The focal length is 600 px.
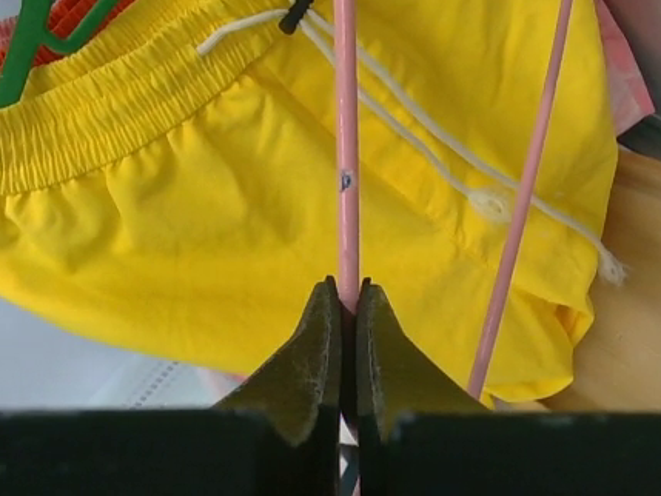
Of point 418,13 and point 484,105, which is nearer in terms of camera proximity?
point 418,13

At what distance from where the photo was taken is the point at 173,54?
307mm

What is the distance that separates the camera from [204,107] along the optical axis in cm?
33.2

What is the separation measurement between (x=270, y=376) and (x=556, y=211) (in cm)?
36.1

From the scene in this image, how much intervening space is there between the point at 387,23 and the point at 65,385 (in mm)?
664

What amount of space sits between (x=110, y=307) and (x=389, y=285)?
17.2 cm

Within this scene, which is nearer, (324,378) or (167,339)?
(324,378)

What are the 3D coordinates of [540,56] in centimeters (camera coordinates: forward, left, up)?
(37.9, -13.6, 12.5)

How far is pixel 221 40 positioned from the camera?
0.308 m

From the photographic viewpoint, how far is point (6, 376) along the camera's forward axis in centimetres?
75.5

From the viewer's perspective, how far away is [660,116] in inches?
20.23

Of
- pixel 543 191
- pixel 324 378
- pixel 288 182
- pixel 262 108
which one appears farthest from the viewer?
pixel 543 191

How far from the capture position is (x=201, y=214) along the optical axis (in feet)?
1.183

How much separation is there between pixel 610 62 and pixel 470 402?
1.586 ft

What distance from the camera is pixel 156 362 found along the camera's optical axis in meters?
0.760

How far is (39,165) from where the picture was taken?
321mm

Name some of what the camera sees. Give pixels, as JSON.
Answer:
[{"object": "pale-pink hanger", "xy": [347, 74]}]

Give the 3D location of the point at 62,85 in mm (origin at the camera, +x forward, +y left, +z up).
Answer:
(309, 137, 83)
